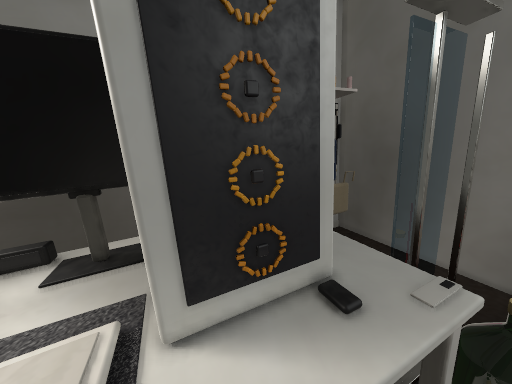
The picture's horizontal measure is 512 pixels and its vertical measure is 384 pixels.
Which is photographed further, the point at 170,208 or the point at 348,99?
the point at 348,99

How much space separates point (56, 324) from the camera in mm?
476

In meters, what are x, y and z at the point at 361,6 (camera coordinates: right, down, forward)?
(1.087, -1.911, 2.031)

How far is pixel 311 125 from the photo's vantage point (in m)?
0.455

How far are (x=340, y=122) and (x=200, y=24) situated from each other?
2510mm

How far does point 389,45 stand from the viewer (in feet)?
6.075

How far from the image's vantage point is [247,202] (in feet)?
1.346

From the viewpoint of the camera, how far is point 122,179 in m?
0.725

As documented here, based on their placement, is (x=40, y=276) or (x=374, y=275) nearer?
(x=374, y=275)

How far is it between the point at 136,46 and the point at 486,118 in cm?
210.6

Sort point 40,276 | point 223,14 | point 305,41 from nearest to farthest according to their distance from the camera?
point 223,14 → point 305,41 → point 40,276

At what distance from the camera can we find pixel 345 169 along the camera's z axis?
2515 mm

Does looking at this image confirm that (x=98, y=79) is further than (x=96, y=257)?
No

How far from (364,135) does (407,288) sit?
2079 millimetres

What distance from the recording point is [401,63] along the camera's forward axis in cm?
178.6

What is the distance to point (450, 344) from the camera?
1.498 feet

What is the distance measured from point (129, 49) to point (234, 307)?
20.78 inches

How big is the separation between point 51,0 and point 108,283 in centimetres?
188.5

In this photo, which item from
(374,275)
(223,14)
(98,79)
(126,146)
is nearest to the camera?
(126,146)

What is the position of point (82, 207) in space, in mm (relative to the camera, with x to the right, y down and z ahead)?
(-605, 54, 687)

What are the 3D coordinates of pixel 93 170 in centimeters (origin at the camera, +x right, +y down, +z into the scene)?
(-56.5, -7.5, 68.5)

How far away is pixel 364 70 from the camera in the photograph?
82.76 inches

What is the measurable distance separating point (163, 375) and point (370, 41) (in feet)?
9.241
